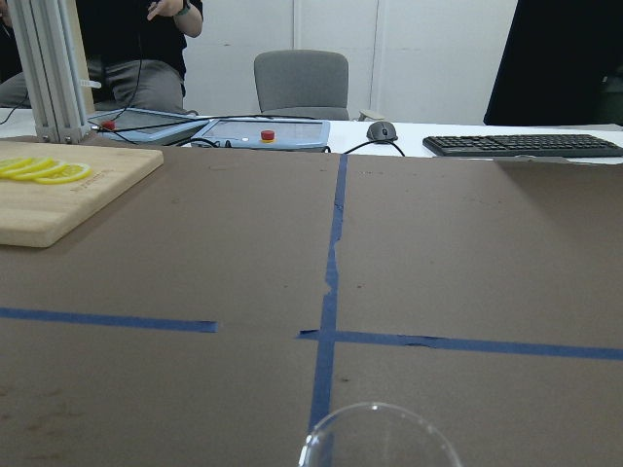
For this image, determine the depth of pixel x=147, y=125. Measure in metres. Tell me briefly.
Pixel x=147, y=125 sits 1.060 metres from the camera.

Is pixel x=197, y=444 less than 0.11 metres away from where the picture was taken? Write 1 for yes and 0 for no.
0

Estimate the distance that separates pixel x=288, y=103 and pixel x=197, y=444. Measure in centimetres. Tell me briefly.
As the crow flies, pixel x=288, y=103 to pixel x=197, y=444 is 197.8 centimetres.

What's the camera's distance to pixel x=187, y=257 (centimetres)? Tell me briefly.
Along the camera's viewing axis, pixel x=187, y=257 is 36.9 centimetres out.

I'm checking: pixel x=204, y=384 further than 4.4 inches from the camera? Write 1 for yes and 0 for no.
1

